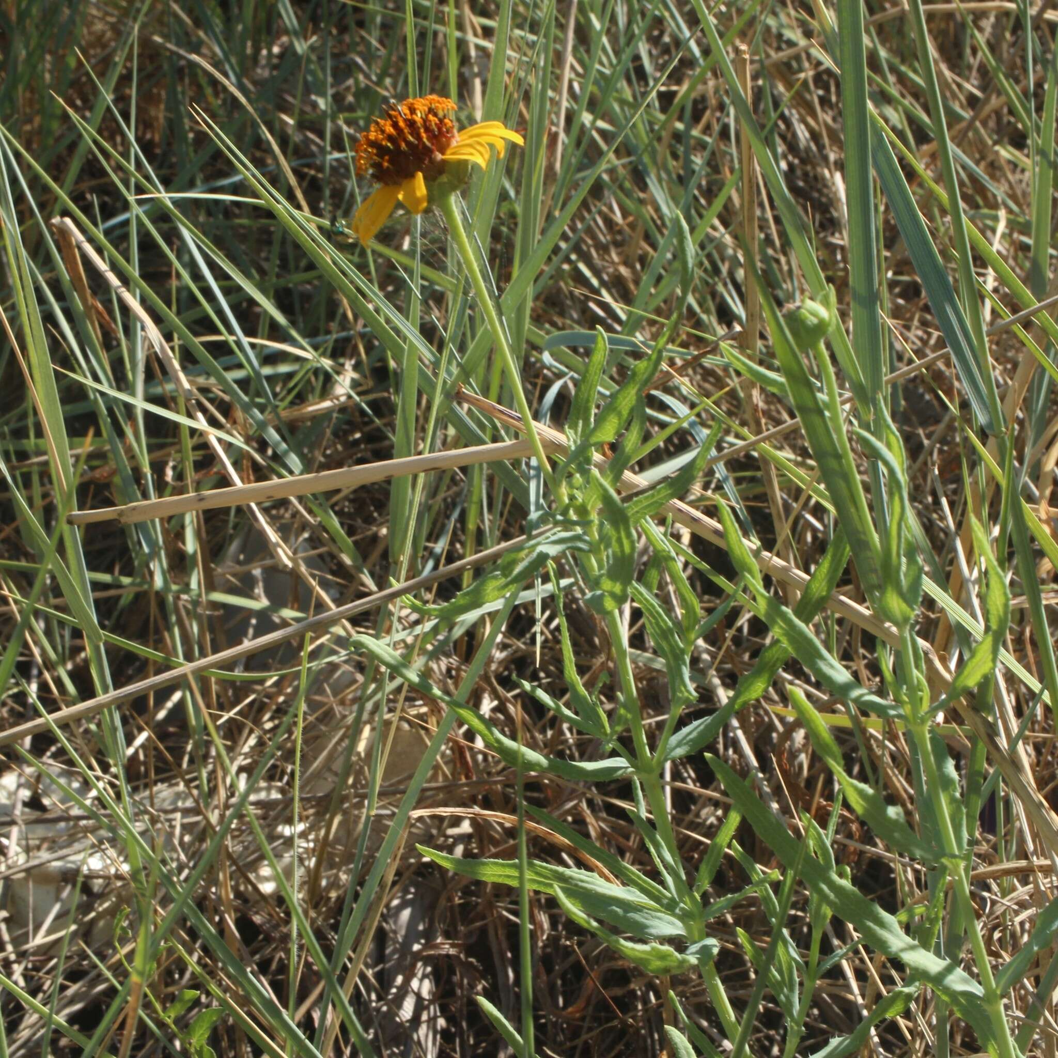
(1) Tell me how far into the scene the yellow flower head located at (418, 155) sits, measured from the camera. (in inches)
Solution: 11.5
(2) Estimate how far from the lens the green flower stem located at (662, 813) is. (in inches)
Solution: 11.7
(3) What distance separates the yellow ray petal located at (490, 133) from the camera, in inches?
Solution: 11.8
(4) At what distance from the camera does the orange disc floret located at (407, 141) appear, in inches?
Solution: 11.4
